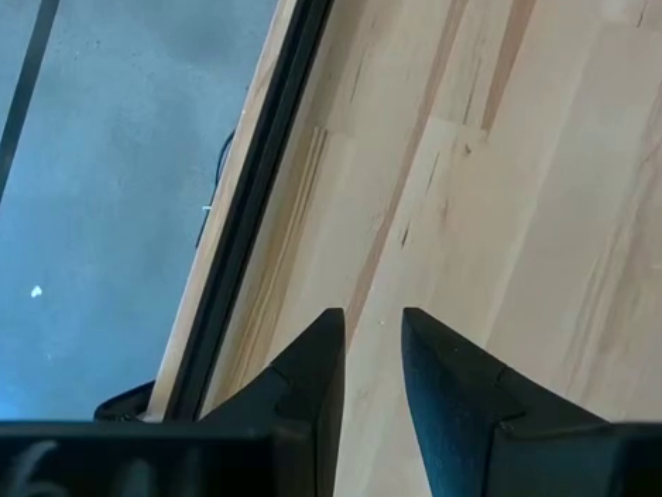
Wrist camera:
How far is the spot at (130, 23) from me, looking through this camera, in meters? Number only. 1.487
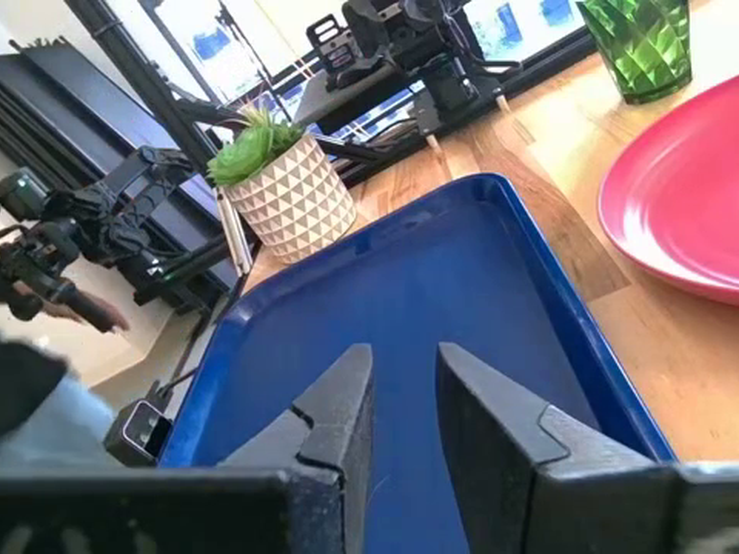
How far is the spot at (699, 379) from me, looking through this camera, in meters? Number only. 0.249
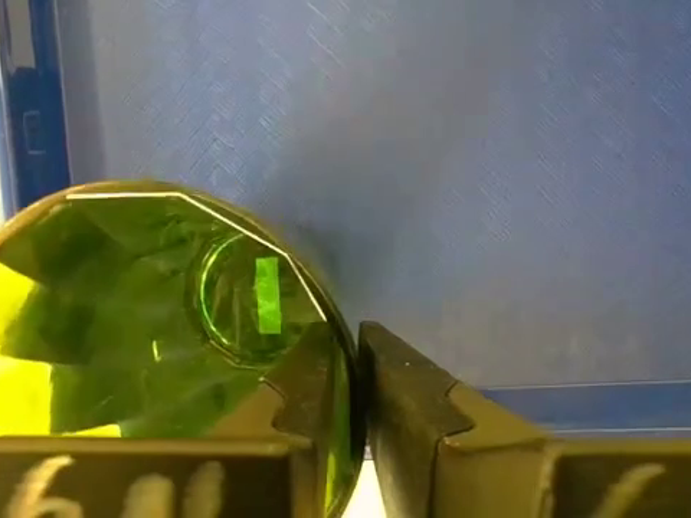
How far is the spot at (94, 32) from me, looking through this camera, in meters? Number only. 0.199
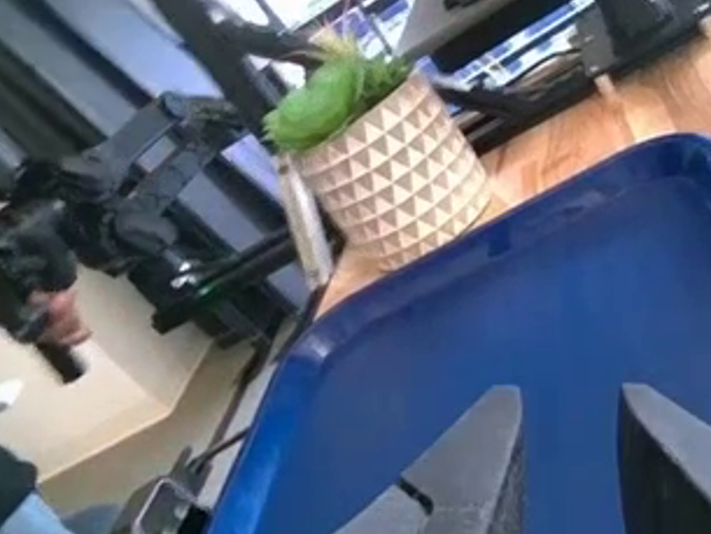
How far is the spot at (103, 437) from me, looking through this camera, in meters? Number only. 3.113
